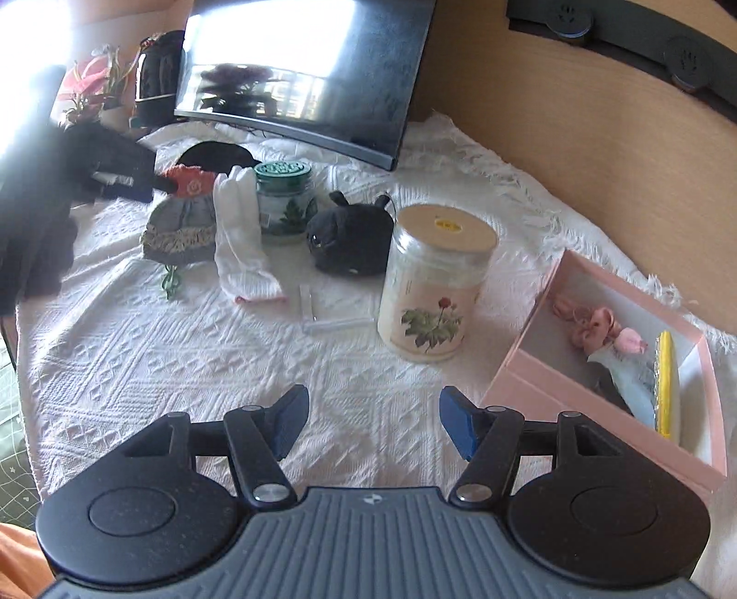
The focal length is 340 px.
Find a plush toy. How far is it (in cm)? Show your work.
Pixel: (349, 235)
Edge pixels: (345, 276), (351, 204)
Size in the image = √((351 - 345)² + (276 - 204)²) = 72 px
Physical size ≈ 6.8 cm
Depth = focal length · physical size / size in the image = 340 · 6.8 / 72 = 32.1 cm
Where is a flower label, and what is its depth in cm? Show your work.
Pixel: (432, 321)
Edge pixels: (394, 314), (468, 321)
Size in the image = √((468 - 394)² + (321 - 314)²) = 74 px
Physical size ≈ 5.4 cm
Depth = focal length · physical size / size in the image = 340 · 5.4 / 74 = 24.8 cm
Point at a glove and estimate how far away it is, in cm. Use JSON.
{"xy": [239, 231], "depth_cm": 31.5}
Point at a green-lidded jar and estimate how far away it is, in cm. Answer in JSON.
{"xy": [283, 202], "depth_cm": 33.1}
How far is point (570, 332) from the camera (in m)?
0.30
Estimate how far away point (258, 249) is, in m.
0.31
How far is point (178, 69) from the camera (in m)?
0.62
